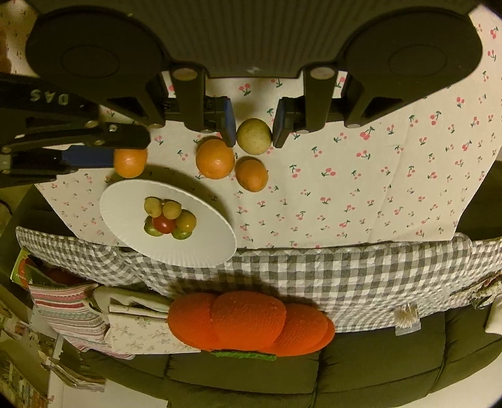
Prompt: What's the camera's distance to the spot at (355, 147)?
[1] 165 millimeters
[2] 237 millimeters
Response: 2

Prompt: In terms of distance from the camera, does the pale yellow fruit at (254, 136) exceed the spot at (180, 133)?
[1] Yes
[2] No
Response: 2

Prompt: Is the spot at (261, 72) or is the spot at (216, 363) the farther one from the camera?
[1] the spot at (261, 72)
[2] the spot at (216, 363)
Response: 2

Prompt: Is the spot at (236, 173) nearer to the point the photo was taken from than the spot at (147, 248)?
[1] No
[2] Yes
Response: 2

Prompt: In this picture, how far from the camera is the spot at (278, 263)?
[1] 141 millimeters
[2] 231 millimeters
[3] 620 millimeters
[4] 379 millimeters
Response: 4

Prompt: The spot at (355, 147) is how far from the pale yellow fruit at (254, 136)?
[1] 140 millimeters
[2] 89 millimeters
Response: 1

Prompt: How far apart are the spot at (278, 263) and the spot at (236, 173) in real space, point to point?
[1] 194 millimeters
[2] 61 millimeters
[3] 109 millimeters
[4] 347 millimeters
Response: 1

